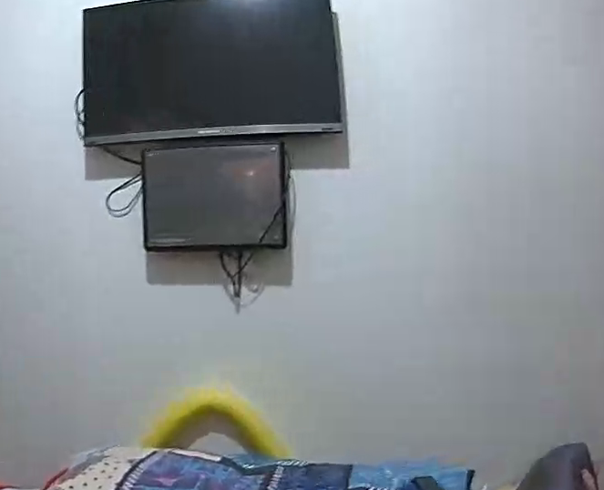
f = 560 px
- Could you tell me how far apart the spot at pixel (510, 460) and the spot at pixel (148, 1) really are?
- The straight-line distance between the spot at pixel (510, 460) and the spot at pixel (148, 1) is 173.0 cm.
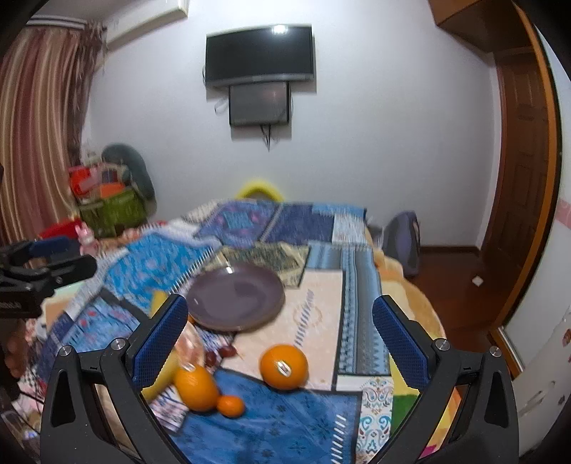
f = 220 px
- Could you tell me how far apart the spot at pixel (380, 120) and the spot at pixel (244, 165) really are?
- The straight-line distance between the spot at pixel (380, 120) and the spot at pixel (244, 165) is 100.6 cm.
